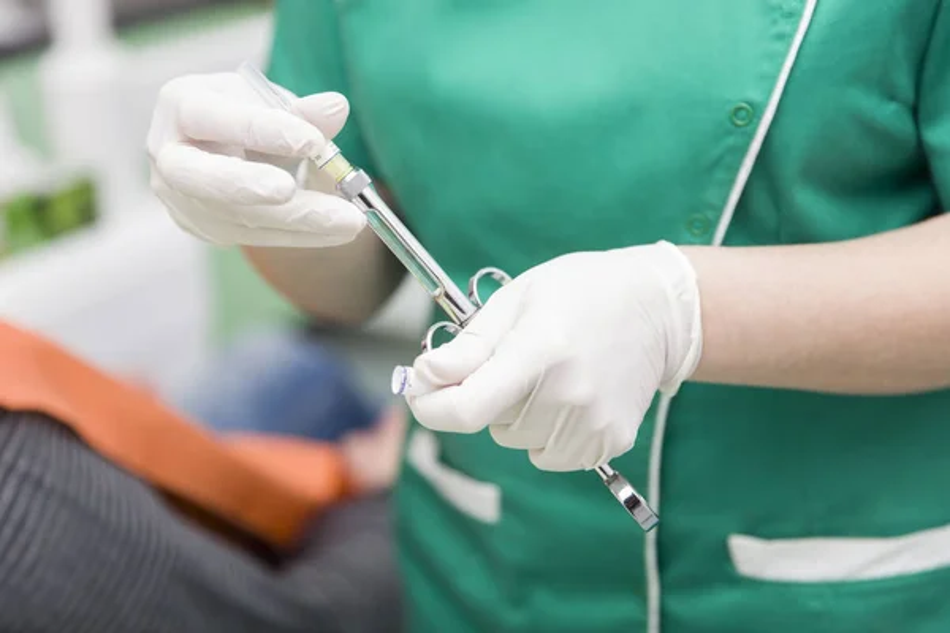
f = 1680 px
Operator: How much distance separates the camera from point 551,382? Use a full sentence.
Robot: Seen from the camera, point 551,382 lies at a depth of 66.4 cm.
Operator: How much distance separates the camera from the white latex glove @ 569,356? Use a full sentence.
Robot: Seen from the camera, the white latex glove @ 569,356 lies at a depth of 66.0 cm.
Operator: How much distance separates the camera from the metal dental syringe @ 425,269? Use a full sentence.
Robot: Seen from the camera, the metal dental syringe @ 425,269 lies at a depth of 68.5 cm.
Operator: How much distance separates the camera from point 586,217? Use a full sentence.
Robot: Seen from the camera, point 586,217 lies at a depth of 75.9 cm.
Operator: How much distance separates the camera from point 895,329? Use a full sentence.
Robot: Seen from the camera, point 895,329 lies at a depth of 69.5 cm.
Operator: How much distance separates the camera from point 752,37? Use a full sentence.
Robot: Seen from the camera, point 752,37 lies at a depth of 70.9 cm.
